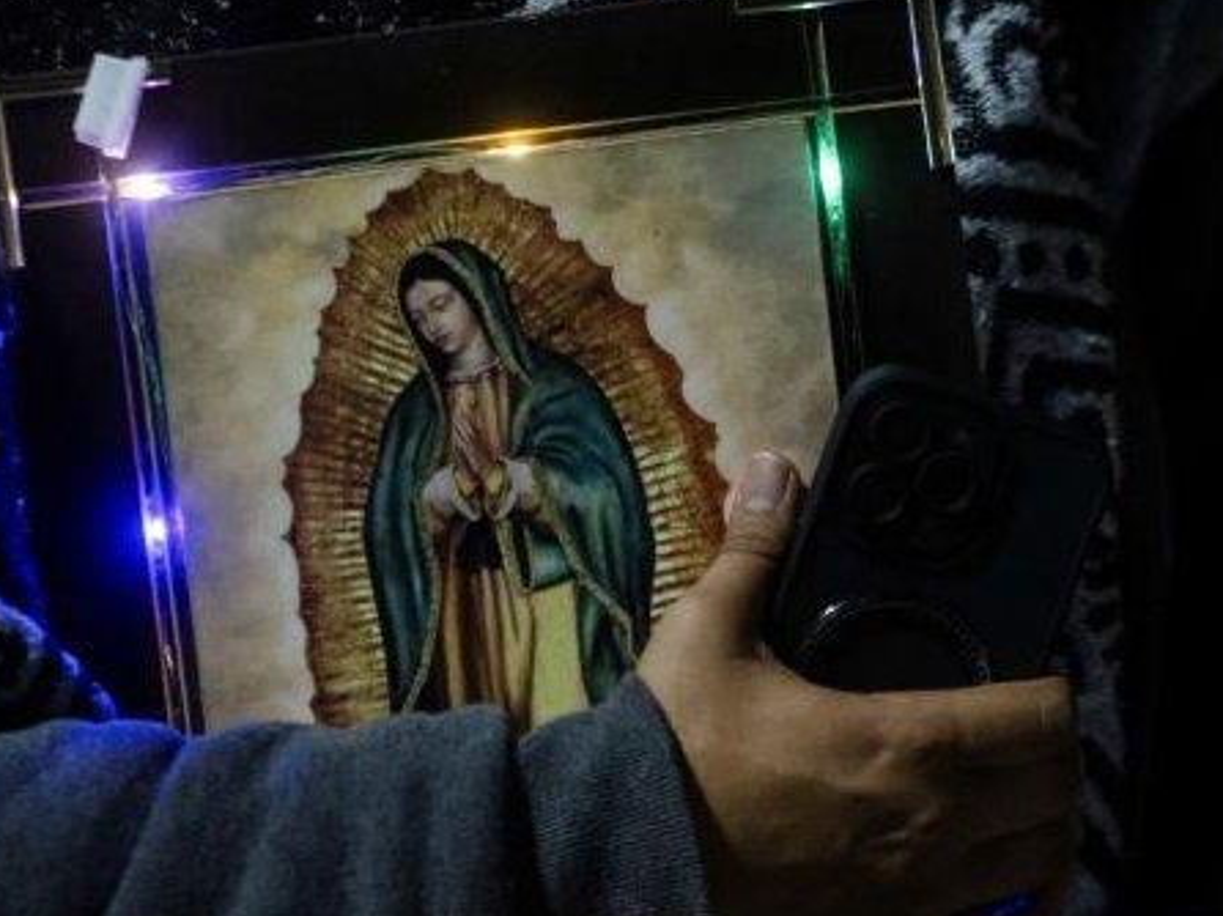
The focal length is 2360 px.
How wide does the hand have to open to take the black phone case in cm?
Answer: 8.5 cm
Where along the depth axis is the black phone case, counting from the camera in cm?
Answer: 65.4 cm
